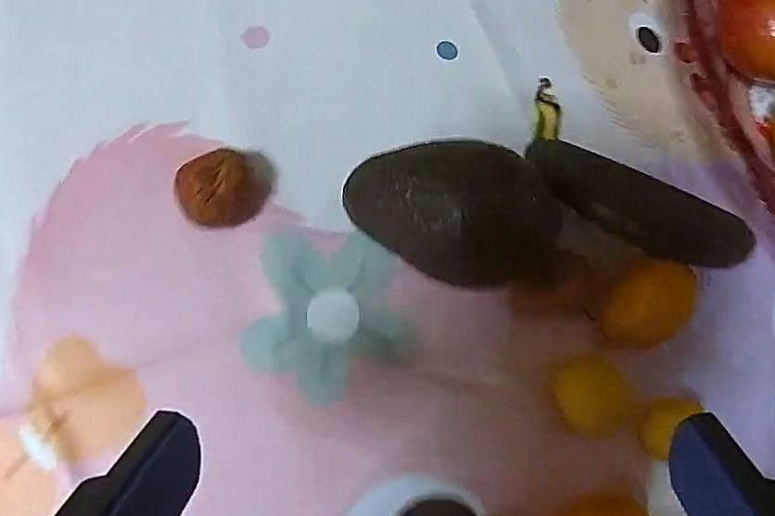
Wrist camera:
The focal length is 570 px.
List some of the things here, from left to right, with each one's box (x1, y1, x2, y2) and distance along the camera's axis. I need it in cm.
1. brown shriveled fruit: [174, 148, 268, 228], 20.0 cm
2. dark brown avocado: [343, 140, 562, 288], 19.7 cm
3. dark brown avocado: [526, 139, 755, 268], 22.0 cm
4. orange fruit: [549, 354, 636, 437], 22.2 cm
5. orange fruit: [599, 259, 698, 349], 22.2 cm
6. orange fruit: [639, 396, 704, 461], 23.6 cm

